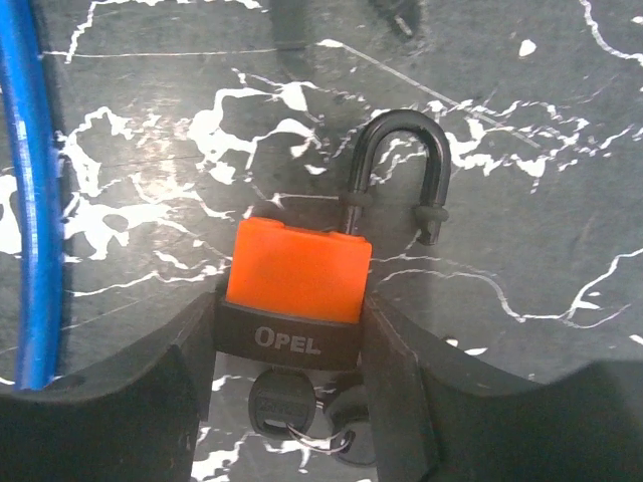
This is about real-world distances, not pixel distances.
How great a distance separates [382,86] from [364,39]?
15 mm

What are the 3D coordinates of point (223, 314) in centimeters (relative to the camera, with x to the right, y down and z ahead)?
(-3.0, 2.2, 13.0)

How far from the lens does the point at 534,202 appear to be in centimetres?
14.8

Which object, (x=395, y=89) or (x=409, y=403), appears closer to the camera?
(x=409, y=403)

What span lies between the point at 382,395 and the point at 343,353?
0.030 metres

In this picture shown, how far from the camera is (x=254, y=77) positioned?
5.44 inches

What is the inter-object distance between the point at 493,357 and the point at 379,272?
0.053m

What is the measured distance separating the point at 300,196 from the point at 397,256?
3.9 cm

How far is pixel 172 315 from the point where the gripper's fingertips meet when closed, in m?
0.038

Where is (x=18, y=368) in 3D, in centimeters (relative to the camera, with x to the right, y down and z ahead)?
(-10.8, 4.5, 14.8)

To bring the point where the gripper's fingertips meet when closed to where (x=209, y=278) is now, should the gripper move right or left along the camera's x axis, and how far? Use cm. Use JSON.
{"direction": "left", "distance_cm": 2.3}

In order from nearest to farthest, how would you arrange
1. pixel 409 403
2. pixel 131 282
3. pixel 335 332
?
pixel 409 403, pixel 335 332, pixel 131 282

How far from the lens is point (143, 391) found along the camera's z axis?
0.068 m

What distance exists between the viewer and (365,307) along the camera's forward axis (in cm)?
12.8

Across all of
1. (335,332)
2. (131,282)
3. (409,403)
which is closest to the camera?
(409,403)

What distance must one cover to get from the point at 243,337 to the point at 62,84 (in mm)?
101

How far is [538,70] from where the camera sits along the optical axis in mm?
140

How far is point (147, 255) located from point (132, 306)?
20 mm

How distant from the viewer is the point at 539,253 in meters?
0.152

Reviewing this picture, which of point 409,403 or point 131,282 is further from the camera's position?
point 131,282

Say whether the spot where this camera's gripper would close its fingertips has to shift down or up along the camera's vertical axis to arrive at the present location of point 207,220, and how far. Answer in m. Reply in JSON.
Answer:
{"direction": "up", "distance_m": 0.026}

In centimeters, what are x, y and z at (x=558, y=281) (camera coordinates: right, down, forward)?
(8.1, 1.4, 15.4)

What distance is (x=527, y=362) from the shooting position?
159 millimetres

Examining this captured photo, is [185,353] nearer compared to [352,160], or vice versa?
[185,353]

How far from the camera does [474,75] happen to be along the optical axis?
5.50 inches

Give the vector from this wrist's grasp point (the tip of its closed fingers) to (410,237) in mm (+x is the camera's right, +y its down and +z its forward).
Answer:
(46, -20, 1)

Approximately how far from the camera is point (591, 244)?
0.151 metres
